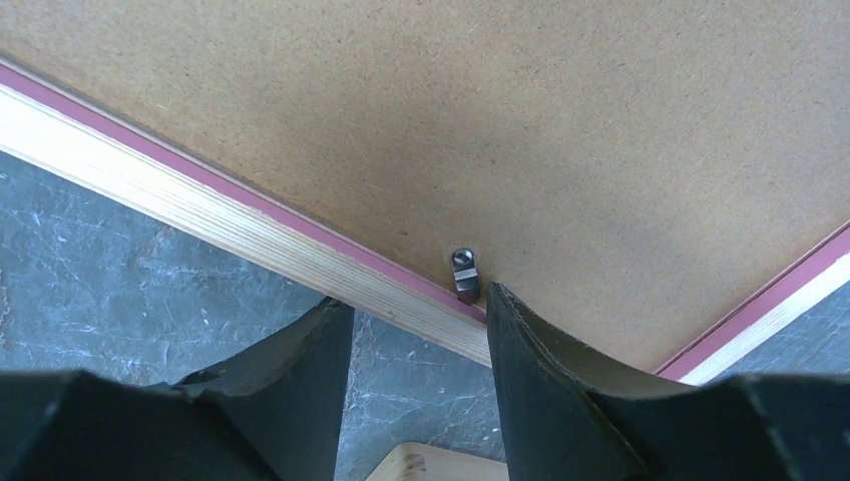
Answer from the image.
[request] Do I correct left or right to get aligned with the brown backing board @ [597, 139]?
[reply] right
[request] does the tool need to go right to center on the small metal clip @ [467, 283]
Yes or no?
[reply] yes
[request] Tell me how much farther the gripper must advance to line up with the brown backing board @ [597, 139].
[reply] roughly 2.6 centimetres
